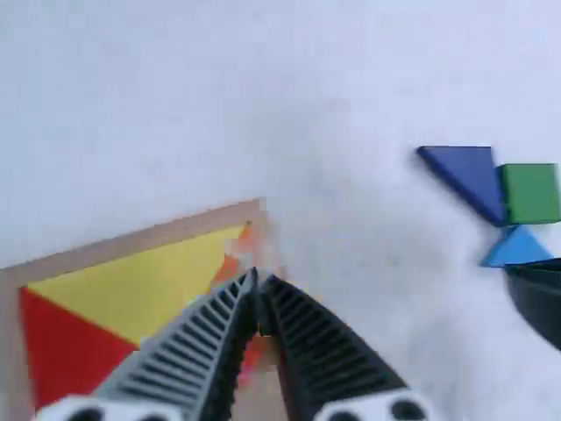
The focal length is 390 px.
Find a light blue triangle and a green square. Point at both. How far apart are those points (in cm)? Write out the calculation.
Light blue triangle: pixel (519, 246), depth ≈ 21.6 cm
Green square: pixel (530, 189), depth ≈ 22.4 cm
Gap across the image ≈ 3.3 cm
Depth gap = 22.4 - 21.6 = 0.8 cm
Distance = sqrt(gap across the image^2 + depth gap^2) = sqrt(3.3^2 + 0.8^2) = 3.4 cm
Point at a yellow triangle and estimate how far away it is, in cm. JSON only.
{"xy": [131, 294], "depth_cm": 17.3}
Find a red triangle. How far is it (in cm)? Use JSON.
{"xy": [73, 354], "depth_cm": 16.5}
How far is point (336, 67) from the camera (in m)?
0.231
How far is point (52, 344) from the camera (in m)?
0.165
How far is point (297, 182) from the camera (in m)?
0.211
